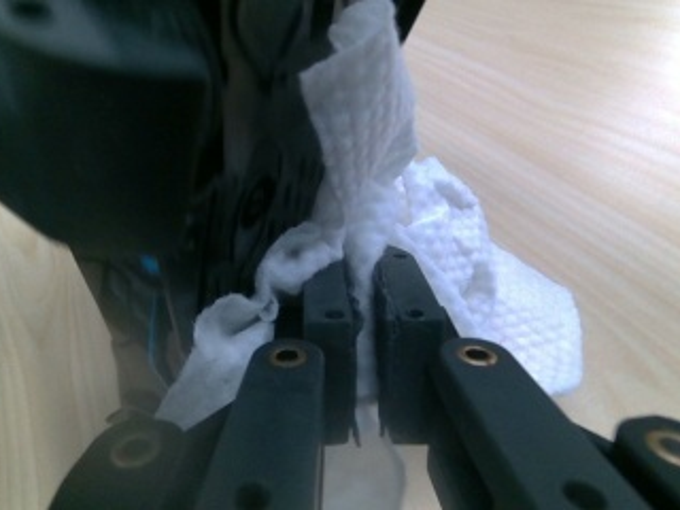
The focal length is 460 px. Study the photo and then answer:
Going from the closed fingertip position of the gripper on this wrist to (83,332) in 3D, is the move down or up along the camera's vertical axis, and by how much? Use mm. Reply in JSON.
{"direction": "down", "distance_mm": 30}

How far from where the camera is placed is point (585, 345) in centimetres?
16.8

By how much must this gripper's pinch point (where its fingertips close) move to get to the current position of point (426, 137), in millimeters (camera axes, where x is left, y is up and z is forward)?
(-46, 75, 157)

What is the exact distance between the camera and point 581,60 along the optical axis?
300mm

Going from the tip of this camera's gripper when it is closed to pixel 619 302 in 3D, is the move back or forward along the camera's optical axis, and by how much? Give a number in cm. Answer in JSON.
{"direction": "forward", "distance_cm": 6.5}

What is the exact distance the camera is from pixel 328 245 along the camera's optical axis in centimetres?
9.3

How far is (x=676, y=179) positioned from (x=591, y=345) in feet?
0.340

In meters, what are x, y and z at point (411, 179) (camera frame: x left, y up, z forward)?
(-0.016, 0.018, 0.109)

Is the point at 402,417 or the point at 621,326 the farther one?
the point at 621,326

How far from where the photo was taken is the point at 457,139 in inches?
10.39

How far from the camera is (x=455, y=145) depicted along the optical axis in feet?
0.853

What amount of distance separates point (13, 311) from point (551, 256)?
0.845 feet

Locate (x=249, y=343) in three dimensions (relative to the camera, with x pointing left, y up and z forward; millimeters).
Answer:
(17, -16, 83)

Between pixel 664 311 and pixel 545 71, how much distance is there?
0.614 ft

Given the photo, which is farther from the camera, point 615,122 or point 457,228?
point 615,122

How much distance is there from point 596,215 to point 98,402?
0.740 feet

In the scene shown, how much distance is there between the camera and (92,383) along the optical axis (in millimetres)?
188

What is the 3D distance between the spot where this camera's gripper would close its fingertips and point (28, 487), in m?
0.148

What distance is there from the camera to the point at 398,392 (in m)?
0.074

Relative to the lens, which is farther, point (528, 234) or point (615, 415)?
point (528, 234)

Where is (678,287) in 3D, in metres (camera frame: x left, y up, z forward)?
(-0.126, -0.012, 0.178)

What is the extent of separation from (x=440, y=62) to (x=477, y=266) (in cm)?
26.7

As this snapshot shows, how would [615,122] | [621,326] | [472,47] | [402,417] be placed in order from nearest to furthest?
1. [402,417]
2. [621,326]
3. [615,122]
4. [472,47]

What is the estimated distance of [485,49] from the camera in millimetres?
332

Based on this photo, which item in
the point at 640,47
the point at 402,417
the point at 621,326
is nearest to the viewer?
the point at 402,417

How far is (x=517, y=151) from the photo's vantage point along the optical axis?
0.812ft
